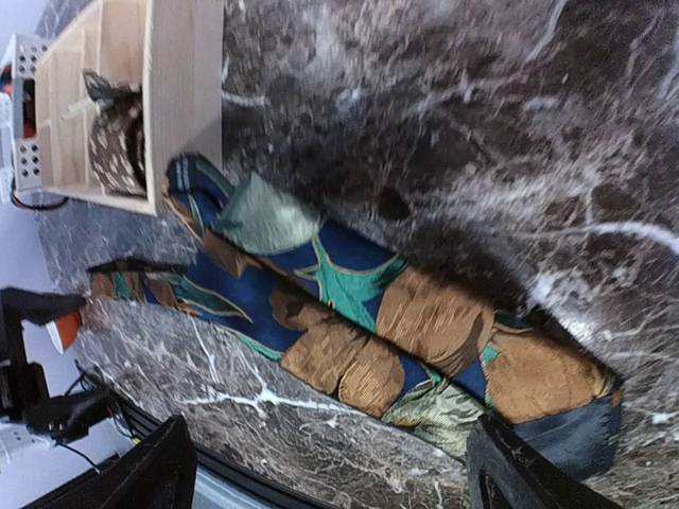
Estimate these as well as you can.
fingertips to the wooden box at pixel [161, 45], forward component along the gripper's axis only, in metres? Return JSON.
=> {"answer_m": 0.135}
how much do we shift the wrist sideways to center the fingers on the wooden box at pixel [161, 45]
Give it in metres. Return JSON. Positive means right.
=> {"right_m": -0.094}
